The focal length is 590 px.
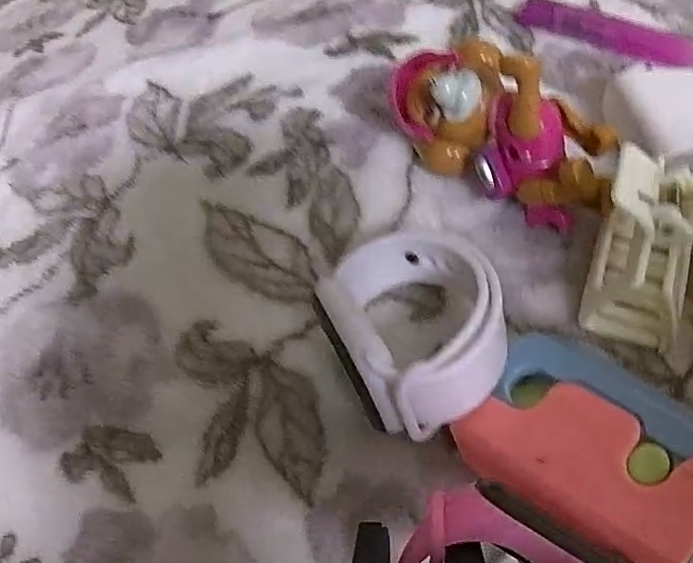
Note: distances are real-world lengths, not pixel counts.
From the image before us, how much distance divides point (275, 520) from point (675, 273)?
0.416 feet

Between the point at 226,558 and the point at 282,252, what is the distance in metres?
0.098

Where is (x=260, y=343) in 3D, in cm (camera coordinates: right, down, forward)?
(-2.6, 1.8, 17.8)

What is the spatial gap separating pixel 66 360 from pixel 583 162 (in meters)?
0.177

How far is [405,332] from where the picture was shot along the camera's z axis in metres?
0.173

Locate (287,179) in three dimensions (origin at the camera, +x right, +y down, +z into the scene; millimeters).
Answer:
(-21, -37, 209)

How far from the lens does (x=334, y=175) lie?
20.7 centimetres

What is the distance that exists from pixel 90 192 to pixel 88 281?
0.043 metres

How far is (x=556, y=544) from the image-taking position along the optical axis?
9.5 centimetres

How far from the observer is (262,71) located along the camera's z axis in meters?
0.243

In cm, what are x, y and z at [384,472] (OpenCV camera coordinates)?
(1.0, 5.2, 15.3)

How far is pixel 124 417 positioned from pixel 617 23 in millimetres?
250

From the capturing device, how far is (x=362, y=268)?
16.9cm

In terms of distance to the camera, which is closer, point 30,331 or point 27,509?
point 27,509

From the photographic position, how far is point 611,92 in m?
0.190

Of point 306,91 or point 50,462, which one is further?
point 306,91

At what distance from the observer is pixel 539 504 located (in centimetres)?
12.2

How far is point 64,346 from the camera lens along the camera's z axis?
18.9 centimetres

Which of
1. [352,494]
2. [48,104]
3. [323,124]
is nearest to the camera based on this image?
[352,494]

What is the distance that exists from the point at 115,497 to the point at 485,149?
15.7 cm

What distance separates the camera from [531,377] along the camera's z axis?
0.143m

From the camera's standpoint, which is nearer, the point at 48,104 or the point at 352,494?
the point at 352,494

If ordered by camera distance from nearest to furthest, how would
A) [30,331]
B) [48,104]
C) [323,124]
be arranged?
[30,331]
[323,124]
[48,104]
